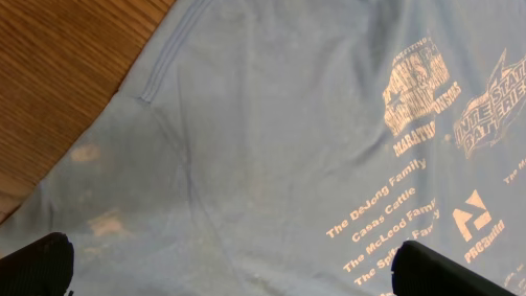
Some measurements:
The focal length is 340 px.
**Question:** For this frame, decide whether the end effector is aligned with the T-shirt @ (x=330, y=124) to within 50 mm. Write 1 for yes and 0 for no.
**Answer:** 0

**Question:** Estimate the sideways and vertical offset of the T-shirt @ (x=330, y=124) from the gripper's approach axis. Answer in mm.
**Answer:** right: 77, down: 42

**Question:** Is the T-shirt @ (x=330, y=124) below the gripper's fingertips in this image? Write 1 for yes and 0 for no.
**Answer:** 0

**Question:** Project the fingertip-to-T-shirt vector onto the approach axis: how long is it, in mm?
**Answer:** 176

